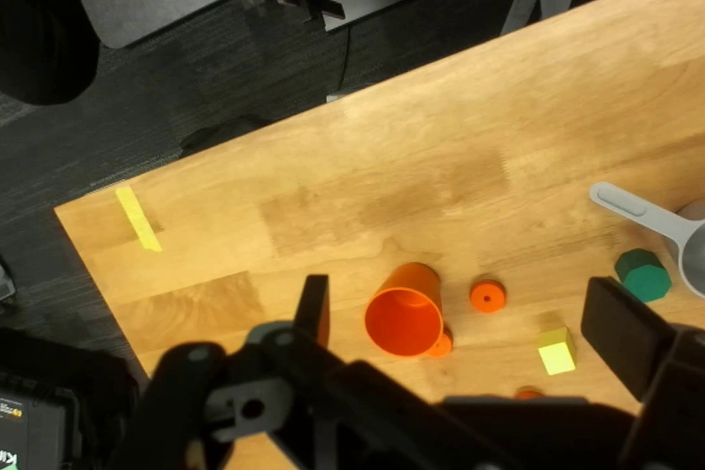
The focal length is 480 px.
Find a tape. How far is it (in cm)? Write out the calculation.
Location: (137, 218)
Endpoints: (122, 187), (154, 251)
Apparent size = sqrt((154 - 122)**2 + (251 - 187)**2) = 72 px
True size ~ 8.6 cm
Depth = focal length * true size / apparent size = 480 * 8.6 / 72 = 57.3 cm
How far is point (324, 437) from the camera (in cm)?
9.7
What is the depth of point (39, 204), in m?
1.57
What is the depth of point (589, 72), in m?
0.42
